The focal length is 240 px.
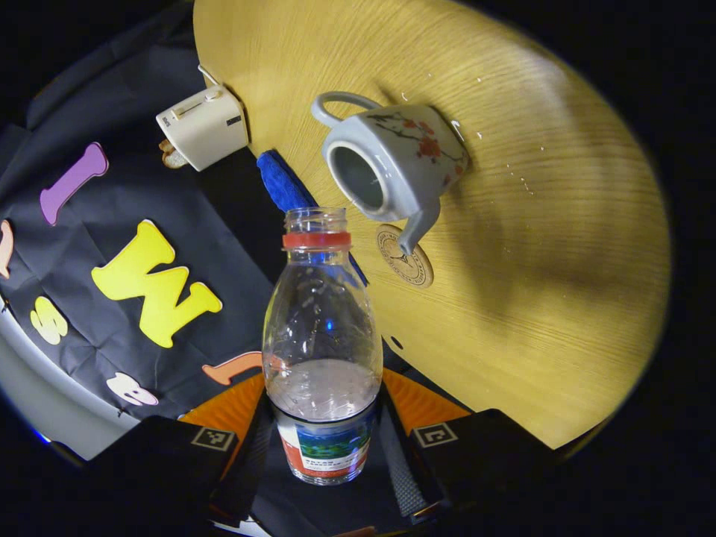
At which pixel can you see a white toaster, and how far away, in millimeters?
(201,127), 356 millimeters

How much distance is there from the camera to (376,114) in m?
0.11

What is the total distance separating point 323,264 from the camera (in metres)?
0.09

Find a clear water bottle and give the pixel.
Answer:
[321,328]

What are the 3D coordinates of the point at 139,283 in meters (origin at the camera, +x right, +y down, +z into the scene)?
(-0.572, 0.042, 0.425)

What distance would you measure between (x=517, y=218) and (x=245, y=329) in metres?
0.65

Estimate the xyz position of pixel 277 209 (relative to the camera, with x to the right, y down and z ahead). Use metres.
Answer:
(-0.195, -0.167, 0.544)

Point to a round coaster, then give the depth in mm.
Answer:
(406,262), 358 mm

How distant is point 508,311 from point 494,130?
20.8 cm

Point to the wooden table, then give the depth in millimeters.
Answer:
[522,298], 198 millimeters

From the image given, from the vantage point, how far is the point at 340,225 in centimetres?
9.4

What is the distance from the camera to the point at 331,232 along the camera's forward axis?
92mm

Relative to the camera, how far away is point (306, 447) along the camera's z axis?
85mm

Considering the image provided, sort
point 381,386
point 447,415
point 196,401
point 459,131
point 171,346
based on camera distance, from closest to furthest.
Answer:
point 447,415, point 381,386, point 459,131, point 171,346, point 196,401

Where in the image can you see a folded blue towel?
(283,183)

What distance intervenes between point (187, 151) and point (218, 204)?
0.577 ft

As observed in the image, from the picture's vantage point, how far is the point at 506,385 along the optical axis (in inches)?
12.10

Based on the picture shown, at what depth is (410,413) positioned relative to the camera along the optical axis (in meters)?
0.08

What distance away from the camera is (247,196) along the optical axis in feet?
1.66

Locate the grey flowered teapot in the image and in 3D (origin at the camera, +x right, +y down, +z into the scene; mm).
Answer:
(399, 160), at (24, -67, 117)

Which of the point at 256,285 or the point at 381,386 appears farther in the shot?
the point at 256,285

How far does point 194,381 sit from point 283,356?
2.607 feet
